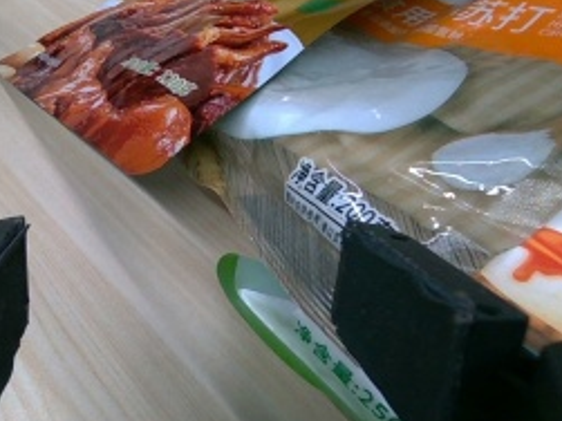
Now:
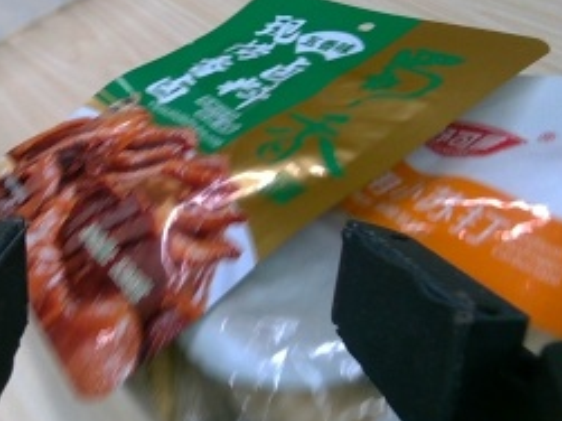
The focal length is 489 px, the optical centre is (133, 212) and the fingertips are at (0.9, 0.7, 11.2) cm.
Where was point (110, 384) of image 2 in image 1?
[164, 154]
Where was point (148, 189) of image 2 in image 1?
[187, 26]
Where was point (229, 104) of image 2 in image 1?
out of view
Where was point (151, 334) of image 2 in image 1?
[203, 113]
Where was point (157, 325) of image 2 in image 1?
[210, 105]
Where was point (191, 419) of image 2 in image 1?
[245, 185]
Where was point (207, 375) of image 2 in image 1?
[262, 136]
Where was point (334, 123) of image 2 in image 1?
out of view
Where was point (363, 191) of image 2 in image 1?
[399, 25]
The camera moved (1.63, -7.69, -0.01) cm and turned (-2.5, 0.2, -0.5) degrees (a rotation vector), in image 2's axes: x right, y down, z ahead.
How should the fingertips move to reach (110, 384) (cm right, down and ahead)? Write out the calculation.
Same point in image 1: (164, 154)
Lens distortion: small
Without the rotation = (164, 154) rotated by (2.5, -0.2, 0.5) degrees = (163, 133)
Parallax in y = 133 − 384 = -251 px
Pixels from centre = 133 − 212 = -79 px
Depth = (focal length × move down − pixels from centre × move ahead) ÷ parallax = (489 × (-7.69) − (-79) × (-0.01)) ÷ (-251) = (-3760.41 − 0.79) ÷ (-251) = -3761.2 ÷ (-251) = 15.0 cm
Right of the camera = (x − centre x) × depth ÷ focal length = (110 − 133) × 15.0 ÷ 489 = -0.7 cm
Down from the camera = (y − centre y) × depth ÷ focal length = (384 − 212) × 15.0 ÷ 489 = 5.3 cm
From the fingertips = (right, down, depth) − fingertips = (-0.7, 5.3, 15.0) − (0.9, 0.7, 11.2) = (-1.6, 4.6, 3.8) cm
Between the fingers? no
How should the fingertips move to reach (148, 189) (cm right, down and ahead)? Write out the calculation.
Same point in image 1: (187, 26)
Lens distortion: small
Without the rotation = (187, 26) rotated by (2.5, -0.2, 0.5) degrees = (188, 2)
Parallax in y = 2 − 189 = -187 px
Pixels from centre = 2 − 212 = -210 px
Depth = (focal length × move down − pixels from centre × move ahead) ÷ parallax = (489 × (-7.69) − (-210) × (-0.01)) ÷ (-187) = (-3760.41 − 2.1) ÷ (-187) = -3762.51 ÷ (-187) = 20.1 cm
Right of the camera = (x − centre x) × depth ÷ focal length = (148 − 133) × 20.1 ÷ 489 = 0.6 cm
Down from the camera = (y − centre y) × depth ÷ focal length = (189 − 212) × 20.1 ÷ 489 = -0.9 cm
From the fingertips = (right, down, depth) − fingertips = (0.6, -0.9, 20.1) − (0.9, 0.7, 11.2) = (-0.3, -1.6, 8.9) cm
Between the fingers? no
